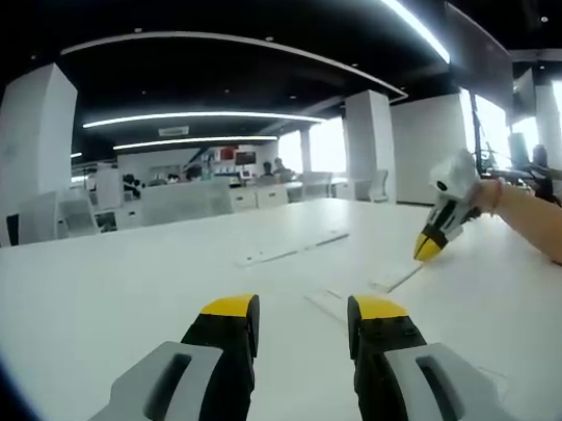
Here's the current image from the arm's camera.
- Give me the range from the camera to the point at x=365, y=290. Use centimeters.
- around 27.4 centimeters
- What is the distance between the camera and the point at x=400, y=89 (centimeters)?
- around 352.3 centimeters
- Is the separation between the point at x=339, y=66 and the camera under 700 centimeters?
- yep
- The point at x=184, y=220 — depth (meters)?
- around 1.023 meters
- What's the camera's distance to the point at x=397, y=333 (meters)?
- around 0.068 meters
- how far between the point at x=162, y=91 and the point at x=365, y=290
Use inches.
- around 164.8 inches
